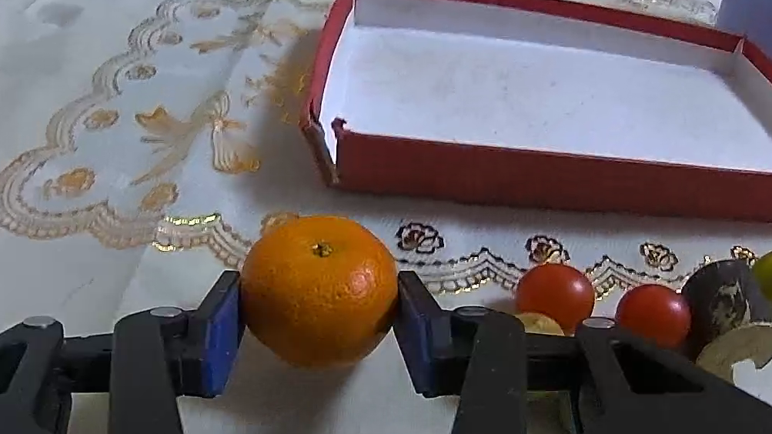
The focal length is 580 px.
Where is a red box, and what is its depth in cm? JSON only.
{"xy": [462, 95], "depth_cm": 32.5}
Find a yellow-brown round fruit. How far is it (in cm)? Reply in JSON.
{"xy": [317, 282], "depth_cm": 13.4}
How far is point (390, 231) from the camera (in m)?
0.229
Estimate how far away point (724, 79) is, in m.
0.373
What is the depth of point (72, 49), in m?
0.359
